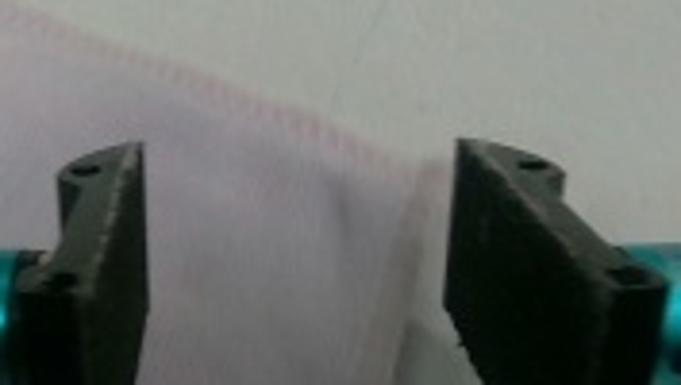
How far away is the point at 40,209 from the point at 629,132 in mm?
87

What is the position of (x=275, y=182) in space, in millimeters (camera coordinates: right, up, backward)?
(-10, 1, -123)

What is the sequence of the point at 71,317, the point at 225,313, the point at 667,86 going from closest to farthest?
1. the point at 71,317
2. the point at 225,313
3. the point at 667,86

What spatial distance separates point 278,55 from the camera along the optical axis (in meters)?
0.134

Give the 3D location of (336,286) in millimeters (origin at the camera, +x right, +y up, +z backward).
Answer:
(-1, -13, -117)

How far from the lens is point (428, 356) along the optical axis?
4.46 inches

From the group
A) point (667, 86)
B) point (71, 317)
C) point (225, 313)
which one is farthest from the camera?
point (667, 86)

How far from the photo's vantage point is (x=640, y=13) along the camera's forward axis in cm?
14.2

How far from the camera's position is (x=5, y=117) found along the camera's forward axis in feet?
0.410

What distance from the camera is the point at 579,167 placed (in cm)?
12.8

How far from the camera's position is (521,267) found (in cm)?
8.3

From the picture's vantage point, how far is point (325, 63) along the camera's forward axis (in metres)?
0.133

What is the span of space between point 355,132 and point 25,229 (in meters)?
0.051

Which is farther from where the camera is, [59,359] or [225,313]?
[225,313]

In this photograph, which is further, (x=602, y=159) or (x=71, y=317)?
(x=602, y=159)

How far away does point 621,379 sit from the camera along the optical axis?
0.072m

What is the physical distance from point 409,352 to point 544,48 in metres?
0.055

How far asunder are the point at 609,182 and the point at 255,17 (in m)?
0.060

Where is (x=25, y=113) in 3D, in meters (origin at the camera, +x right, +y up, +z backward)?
(-0.049, 0.012, -0.125)

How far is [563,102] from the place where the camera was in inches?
5.24

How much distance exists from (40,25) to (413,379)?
82 millimetres

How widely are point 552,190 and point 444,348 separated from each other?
0.113 feet
